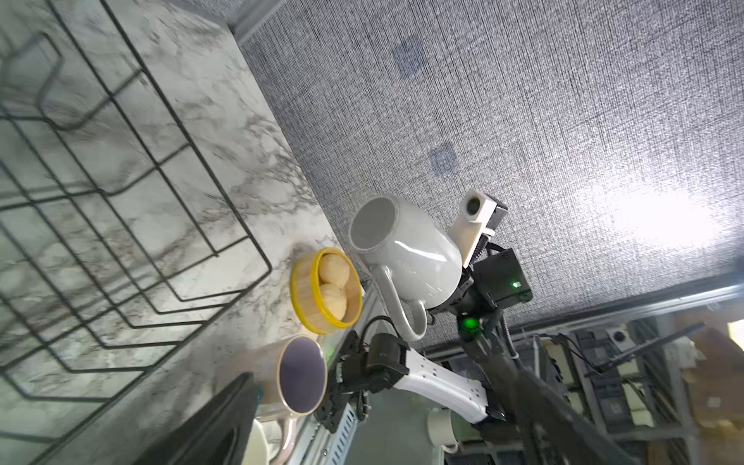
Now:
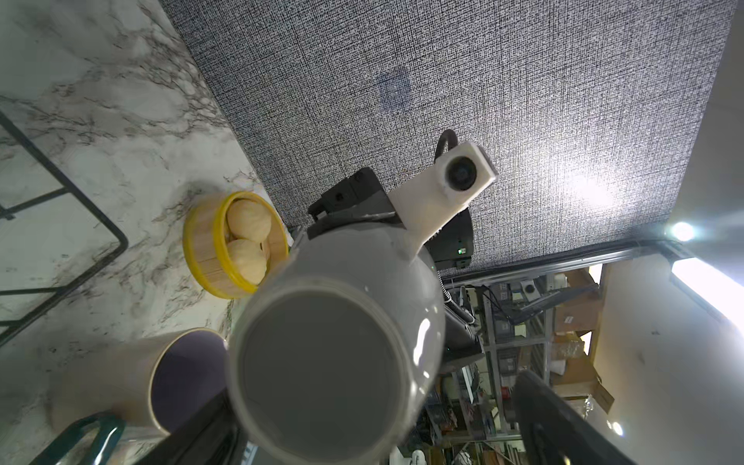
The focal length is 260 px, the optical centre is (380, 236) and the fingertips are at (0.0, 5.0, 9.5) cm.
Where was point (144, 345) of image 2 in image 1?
[271, 346]
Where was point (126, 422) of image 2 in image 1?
[262, 396]
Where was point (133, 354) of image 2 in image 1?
[265, 350]
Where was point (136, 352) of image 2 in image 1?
[266, 350]
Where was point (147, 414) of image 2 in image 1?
[277, 393]
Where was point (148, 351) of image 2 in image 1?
[275, 346]
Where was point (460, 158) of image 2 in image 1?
[471, 196]
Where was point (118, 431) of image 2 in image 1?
[259, 399]
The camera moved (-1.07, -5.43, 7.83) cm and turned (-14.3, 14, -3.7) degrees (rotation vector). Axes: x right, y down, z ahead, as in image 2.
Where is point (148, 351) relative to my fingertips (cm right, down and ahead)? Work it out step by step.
Match in image 1: (275, 346)
Lens distortion: small
With the camera's turn undone = (275, 346) rotated by (14.3, -14, 3.7) degrees = (197, 276)
Shift in y = 276 - 351 = -75 px
Pixels from centre = 276 - 236 = 40 px
Depth = (focal length * move down - pixels from centre * move ahead) / shift = (260 * (-5.43) - 40 * 7.83) / (-75) = (-1411.8 - 313.2) / (-75) = -1725 / (-75) = 23.0 cm
Right of the camera ~ -20.6 cm
Down from the camera ~ 9.5 cm
From the fingertips = (right, down, depth) - fingertips = (-20.6, 9.5, 23.0) - (0.0, 5.0, 9.5) = (-20.6, 4.5, 13.5) cm
Between the fingers? no
